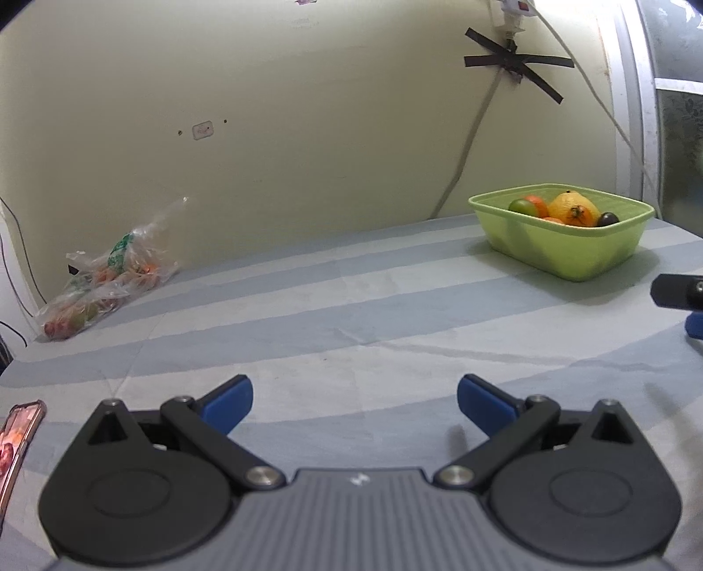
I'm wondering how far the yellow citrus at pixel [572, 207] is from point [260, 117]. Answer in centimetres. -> About 41.8 cm apart.
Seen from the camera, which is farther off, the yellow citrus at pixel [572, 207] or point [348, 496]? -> the yellow citrus at pixel [572, 207]
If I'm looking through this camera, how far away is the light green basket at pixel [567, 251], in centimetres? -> It's about 22.2 cm away.
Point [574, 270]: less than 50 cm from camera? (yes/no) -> yes
